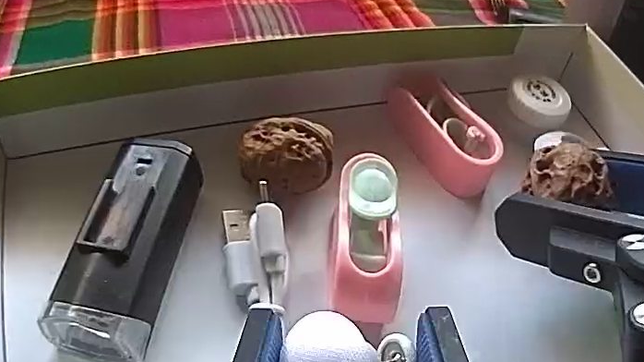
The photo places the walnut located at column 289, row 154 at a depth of 6.6 inches.
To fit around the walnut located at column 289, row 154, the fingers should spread 1.1 inches.
